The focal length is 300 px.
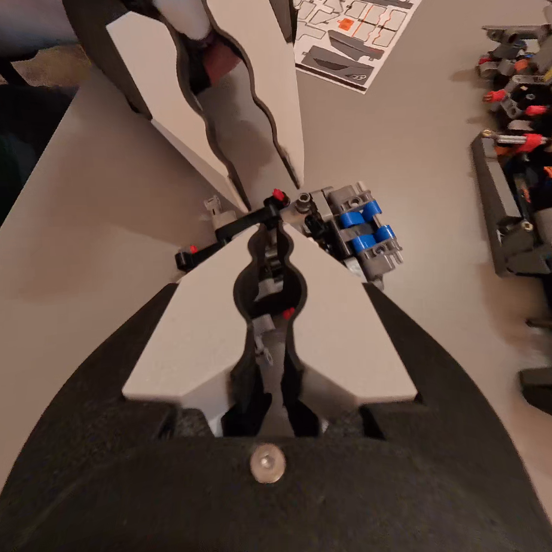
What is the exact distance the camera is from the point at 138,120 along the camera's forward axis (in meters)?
0.224

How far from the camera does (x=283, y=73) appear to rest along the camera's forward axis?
5.22 inches

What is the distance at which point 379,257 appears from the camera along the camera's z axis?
6.51 inches

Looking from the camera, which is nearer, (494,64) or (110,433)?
(110,433)

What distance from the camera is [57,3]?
0.680 ft

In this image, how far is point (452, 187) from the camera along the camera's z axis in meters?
0.203

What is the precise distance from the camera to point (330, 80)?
234 mm

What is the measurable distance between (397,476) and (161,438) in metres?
0.042

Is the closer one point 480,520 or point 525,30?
point 480,520

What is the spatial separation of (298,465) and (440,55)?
0.317m

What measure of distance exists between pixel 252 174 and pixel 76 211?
4.85 inches

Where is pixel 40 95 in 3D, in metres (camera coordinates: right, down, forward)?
(-0.271, -0.209, 0.327)

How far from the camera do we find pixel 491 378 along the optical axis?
16.7 cm

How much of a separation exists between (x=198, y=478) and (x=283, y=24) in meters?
0.162

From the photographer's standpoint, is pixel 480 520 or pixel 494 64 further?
pixel 494 64

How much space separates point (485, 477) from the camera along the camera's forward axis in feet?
0.180

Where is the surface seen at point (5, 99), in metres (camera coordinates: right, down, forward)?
(-0.299, -0.197, 0.314)
